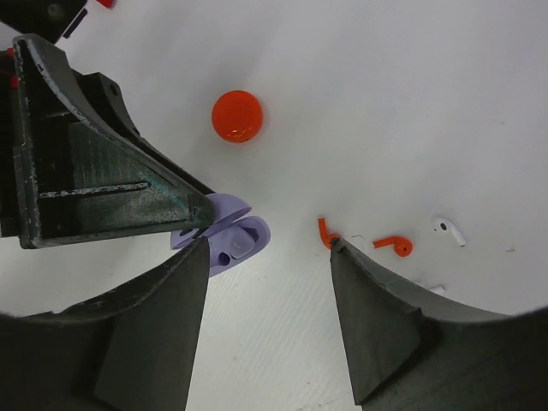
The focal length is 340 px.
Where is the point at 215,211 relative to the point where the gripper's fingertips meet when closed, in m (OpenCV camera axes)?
(-0.027, -0.014, 0.014)

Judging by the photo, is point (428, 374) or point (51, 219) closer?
point (428, 374)

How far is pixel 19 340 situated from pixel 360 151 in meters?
0.291

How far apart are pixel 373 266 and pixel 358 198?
0.655 ft

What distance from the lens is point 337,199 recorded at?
302 mm

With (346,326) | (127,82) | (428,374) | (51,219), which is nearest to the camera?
(428,374)

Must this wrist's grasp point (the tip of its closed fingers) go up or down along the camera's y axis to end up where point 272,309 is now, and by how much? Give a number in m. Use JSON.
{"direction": "down", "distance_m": 0.077}

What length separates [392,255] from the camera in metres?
0.290

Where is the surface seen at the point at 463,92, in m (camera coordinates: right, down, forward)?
(0.166, -0.100, 0.290)

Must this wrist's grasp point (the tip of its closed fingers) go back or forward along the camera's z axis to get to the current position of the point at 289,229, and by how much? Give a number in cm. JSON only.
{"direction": "forward", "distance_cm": 15.8}

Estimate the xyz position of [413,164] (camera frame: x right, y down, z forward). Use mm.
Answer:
(122, -37, 293)

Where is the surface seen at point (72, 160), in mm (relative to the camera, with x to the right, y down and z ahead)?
(-97, -22, 160)

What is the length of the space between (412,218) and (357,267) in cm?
20.6

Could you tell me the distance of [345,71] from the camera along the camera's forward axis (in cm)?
31.1

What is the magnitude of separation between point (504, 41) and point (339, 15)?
14.6 centimetres

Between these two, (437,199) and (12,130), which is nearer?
(12,130)

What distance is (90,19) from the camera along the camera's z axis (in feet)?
1.201

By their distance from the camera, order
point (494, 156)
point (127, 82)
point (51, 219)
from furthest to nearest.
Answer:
point (127, 82)
point (494, 156)
point (51, 219)

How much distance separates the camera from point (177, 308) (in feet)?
0.319

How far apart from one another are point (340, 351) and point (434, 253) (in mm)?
118

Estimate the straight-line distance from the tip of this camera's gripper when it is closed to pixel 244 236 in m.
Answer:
0.033

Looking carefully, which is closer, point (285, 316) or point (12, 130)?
point (12, 130)

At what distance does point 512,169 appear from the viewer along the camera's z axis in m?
0.278

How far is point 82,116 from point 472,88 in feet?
0.989

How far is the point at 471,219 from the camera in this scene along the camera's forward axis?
0.921 ft

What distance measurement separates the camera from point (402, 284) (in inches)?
3.62

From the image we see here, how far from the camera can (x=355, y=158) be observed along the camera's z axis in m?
0.302
